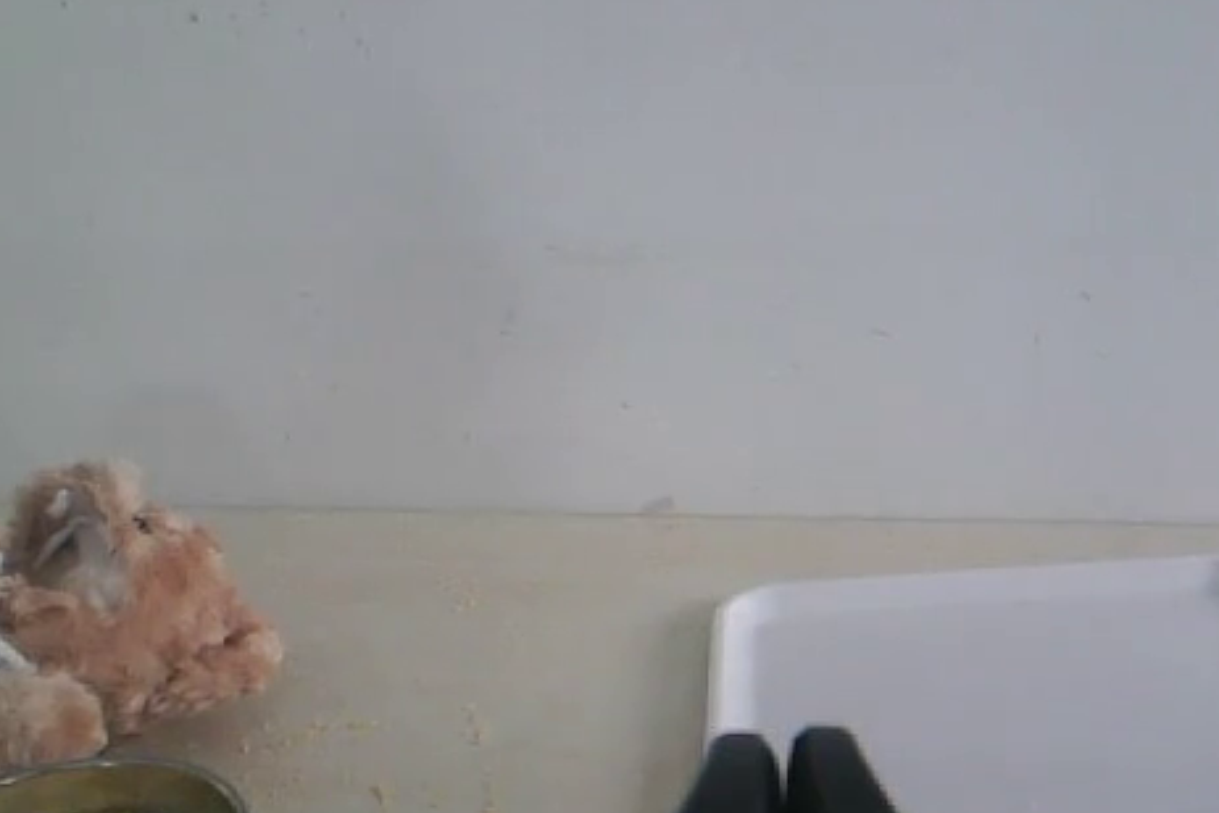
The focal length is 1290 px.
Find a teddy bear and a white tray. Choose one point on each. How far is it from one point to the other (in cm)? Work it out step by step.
Teddy bear: pixel (101, 622), depth ~ 51.9 cm
White tray: pixel (1154, 695), depth ~ 53.5 cm
Offset in the image plane ~ 42.4 cm
Depth offset = 53.5 - 51.9 = 1.6 cm
Distance = sqrt(offset in the image plane**2 + depth offset**2) = sqrt(42.4**2 + 1.6**2) = 42.4 cm
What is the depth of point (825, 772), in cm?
10.5
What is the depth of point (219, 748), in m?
0.54
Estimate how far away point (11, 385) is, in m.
0.78
